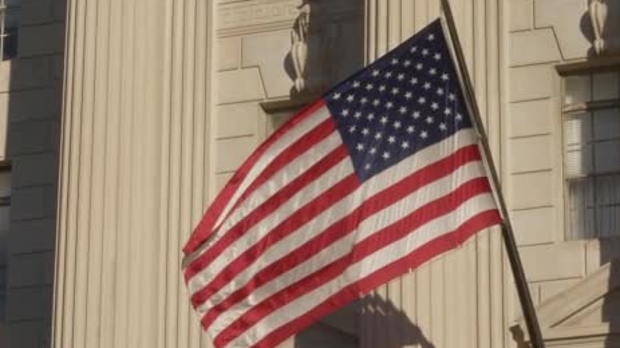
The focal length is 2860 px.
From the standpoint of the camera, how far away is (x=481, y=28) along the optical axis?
30.7m

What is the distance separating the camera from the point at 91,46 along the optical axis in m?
32.4

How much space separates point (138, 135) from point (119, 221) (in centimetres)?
103

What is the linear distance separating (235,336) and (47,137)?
6.25 meters

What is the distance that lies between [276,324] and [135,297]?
4039mm

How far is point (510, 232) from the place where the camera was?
26.9 meters

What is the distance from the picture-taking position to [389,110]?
27.6 meters

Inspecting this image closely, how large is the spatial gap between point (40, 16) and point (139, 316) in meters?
4.56

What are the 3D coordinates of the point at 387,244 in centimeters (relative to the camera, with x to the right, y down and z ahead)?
(73, 66, 2708)

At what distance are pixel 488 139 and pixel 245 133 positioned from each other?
133 inches

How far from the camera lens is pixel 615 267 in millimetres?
29388

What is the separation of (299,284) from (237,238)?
83cm

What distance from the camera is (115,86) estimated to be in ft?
105

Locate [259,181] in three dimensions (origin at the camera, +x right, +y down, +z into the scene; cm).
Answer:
(-50, 7, 2794)

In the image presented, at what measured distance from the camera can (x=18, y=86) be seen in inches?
1330

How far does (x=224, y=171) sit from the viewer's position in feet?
104

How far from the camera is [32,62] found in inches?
1332

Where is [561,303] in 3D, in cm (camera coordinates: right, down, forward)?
(259, 133, 2944)
